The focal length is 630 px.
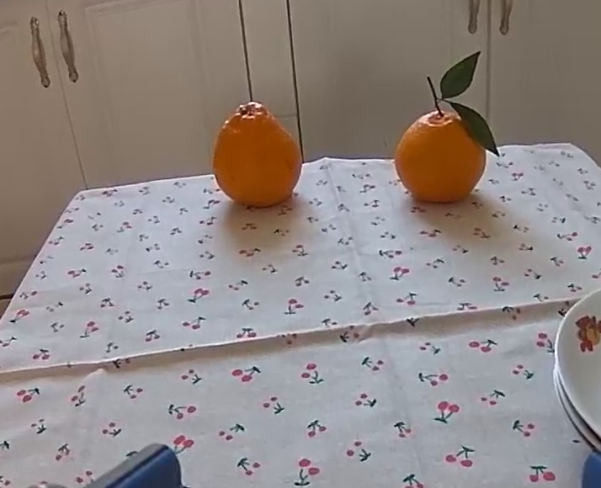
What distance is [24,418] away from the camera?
14.59 inches

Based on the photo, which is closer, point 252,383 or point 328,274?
point 252,383

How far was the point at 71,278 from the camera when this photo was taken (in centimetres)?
51.8

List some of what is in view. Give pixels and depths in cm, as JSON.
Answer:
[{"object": "cherry-print tablecloth", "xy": [305, 395], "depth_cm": 36.8}]

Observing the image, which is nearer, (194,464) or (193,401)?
(194,464)

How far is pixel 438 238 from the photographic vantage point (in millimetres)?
514

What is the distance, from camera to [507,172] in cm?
61.8

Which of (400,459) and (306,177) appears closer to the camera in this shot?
(400,459)

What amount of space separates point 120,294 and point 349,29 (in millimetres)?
836

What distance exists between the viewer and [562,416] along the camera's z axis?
32.5 cm

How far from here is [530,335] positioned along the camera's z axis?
0.39m

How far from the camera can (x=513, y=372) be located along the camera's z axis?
0.36 metres

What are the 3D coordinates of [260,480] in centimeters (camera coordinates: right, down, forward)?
(-2.3, 12.3, 31.4)

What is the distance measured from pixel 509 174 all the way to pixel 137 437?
0.45 metres

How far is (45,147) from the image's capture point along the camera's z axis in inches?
48.79

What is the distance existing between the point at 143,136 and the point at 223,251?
792mm

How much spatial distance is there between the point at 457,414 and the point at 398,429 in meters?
0.04

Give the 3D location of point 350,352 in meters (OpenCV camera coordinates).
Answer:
(0.032, 0.070, 0.396)
